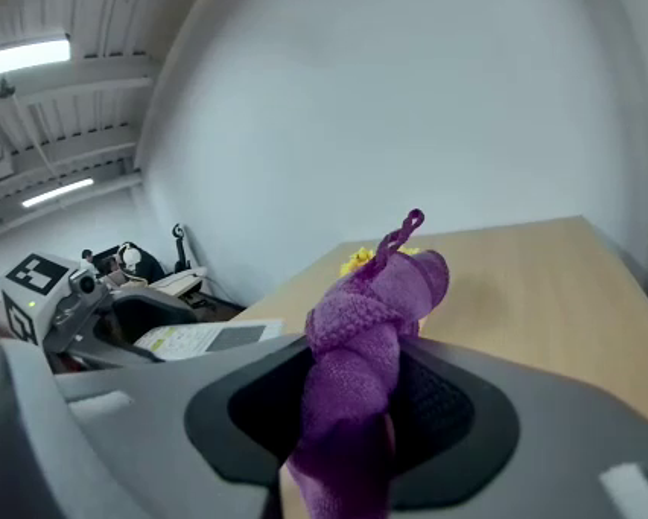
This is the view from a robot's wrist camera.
Q: Any cloth in view? (yes/no)
A: yes
